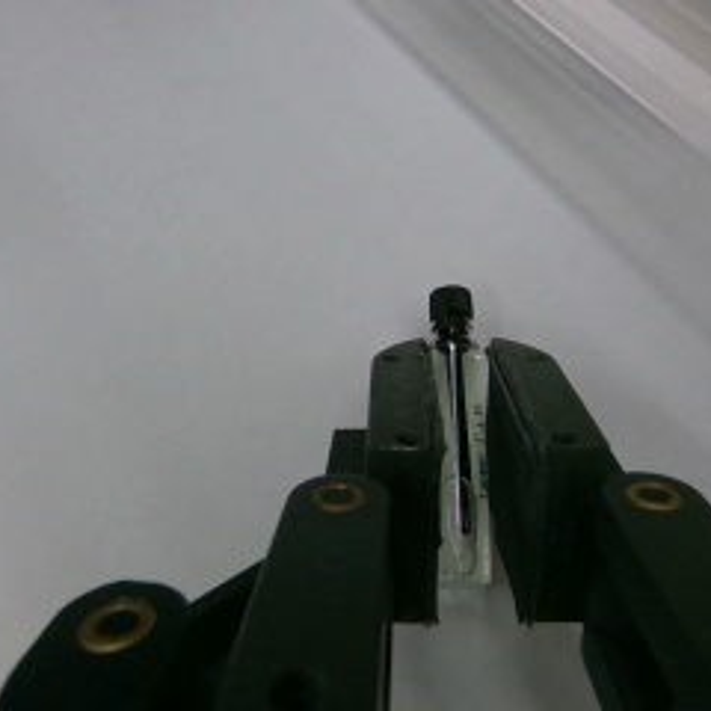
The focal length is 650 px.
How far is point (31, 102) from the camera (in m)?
0.17
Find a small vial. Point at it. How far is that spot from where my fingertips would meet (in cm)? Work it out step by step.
Where the fingertips would meet: pixel (455, 392), depth: about 11.2 cm
Small vial: pixel (460, 362), depth: about 9.6 cm
Forward = object depth - fingertip depth = 9.6 - 11.2 = -1.6 cm
Right of the fingertips: about 0.0 cm
Down from the fingertips: about -0.5 cm
Straight-line distance = sqrt(forward^2 + right^2 + down^2) = sqrt((-1.6)^2 + 0.0^2 + (-0.5)^2) = 1.7 cm
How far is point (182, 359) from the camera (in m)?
0.14
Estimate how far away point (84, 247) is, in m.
0.15
